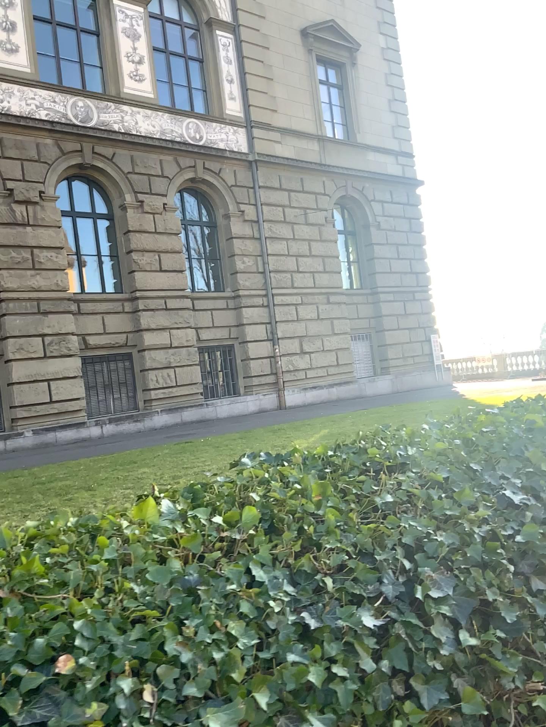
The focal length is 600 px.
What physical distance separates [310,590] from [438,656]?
278 millimetres

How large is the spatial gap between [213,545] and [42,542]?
14.5 inches

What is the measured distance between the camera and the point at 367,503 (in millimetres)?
1609

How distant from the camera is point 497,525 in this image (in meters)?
1.58

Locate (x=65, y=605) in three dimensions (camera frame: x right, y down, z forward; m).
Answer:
(-0.37, 0.45, 1.09)

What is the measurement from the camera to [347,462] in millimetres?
1832

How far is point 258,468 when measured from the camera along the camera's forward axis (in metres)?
1.83

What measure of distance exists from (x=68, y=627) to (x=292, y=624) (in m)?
0.42

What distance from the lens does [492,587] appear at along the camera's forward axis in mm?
1416

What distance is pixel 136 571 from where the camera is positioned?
1211 millimetres

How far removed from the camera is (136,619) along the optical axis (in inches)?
42.7

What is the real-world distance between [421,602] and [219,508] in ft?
1.71

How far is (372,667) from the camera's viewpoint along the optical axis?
1.13m

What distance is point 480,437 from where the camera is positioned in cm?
215

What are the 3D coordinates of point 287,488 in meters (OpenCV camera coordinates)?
(0.04, 0.36, 1.64)

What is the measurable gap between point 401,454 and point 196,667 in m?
1.08

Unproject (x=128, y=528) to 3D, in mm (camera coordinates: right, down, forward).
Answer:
(-331, 398, 1391)
